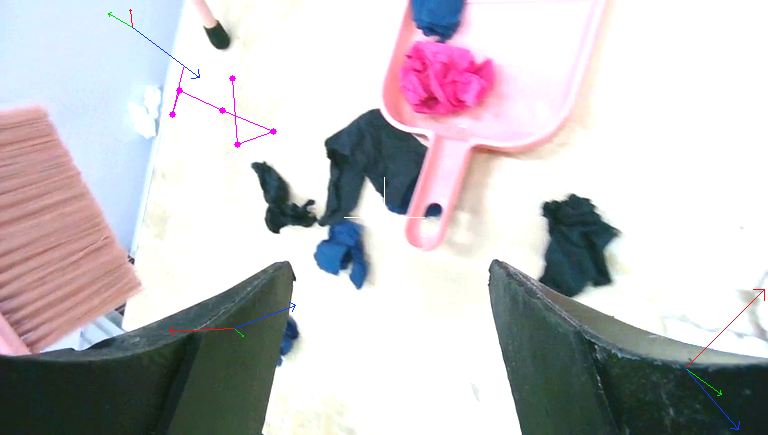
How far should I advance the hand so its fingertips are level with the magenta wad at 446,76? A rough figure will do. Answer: about 17 cm
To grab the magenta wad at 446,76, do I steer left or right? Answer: right
